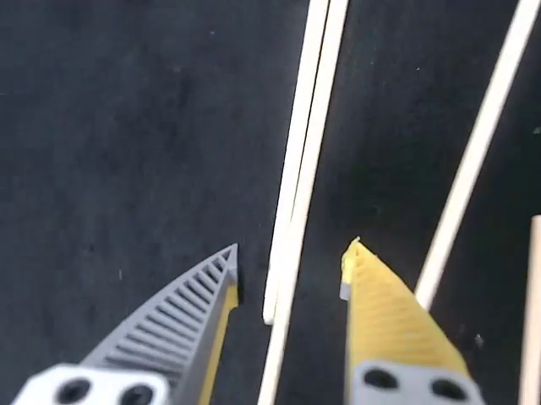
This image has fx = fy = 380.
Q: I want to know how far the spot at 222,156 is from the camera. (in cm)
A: 14.3
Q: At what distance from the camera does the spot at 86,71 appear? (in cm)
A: 14.1
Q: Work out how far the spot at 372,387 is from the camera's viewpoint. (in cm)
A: 7.3
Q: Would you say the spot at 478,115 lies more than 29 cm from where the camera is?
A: No.
